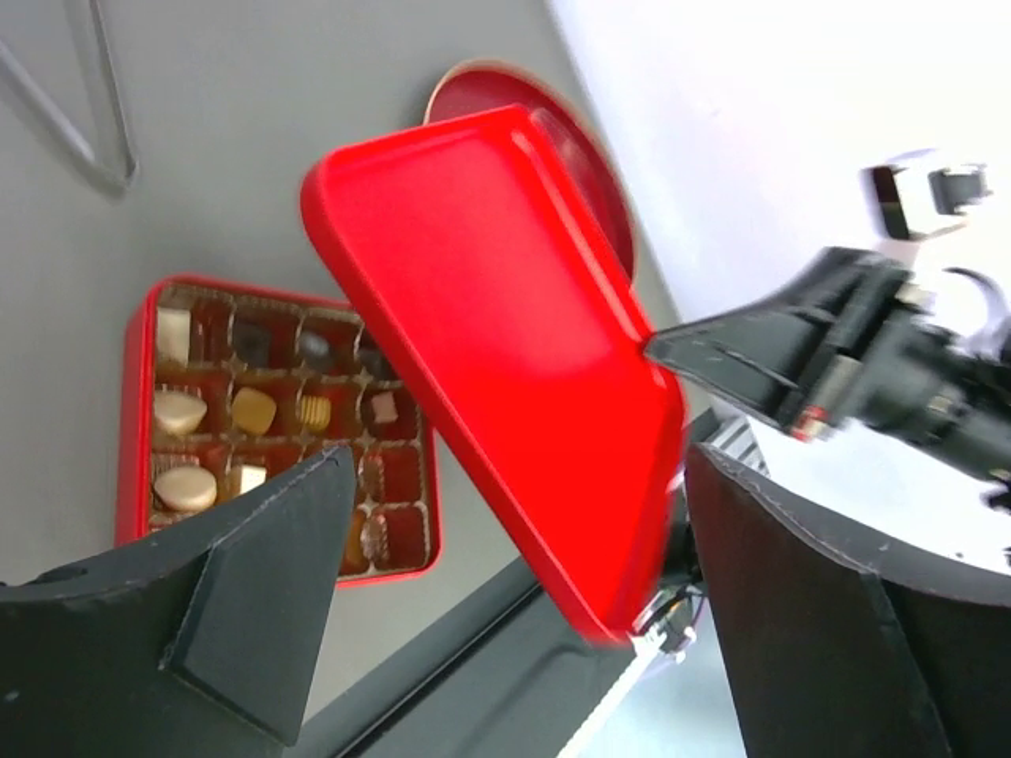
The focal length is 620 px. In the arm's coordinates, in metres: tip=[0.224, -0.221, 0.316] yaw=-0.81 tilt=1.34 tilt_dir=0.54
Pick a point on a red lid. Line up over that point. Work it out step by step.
Red lid: at (454, 229)
Where the gripper would land: (181, 556)
Offset right in the picture ≈ 0.017 m
Offset up in the picture ≈ 0.104 m
Picture right, in the arm's axes = (cos(yaw), sin(yaw)) = (cos(-0.81), sin(-0.81)) = (0.689, -0.724)
Picture up, in the arm's axes = (-sin(yaw), cos(yaw)) = (0.724, 0.689)
Move = offset right × picture right + offset up × picture up = 0.017 × (0.689, -0.724) + 0.104 × (0.724, 0.689) = (0.087, 0.059) m
New position = tip + move = (0.224, -0.221) + (0.087, 0.059) = (0.311, -0.162) m
Length of the move = √(0.087² + 0.059²) = 0.105 m
Lined up before moving (within 0.02 m)? 0.105 ≥ 0.02, so no
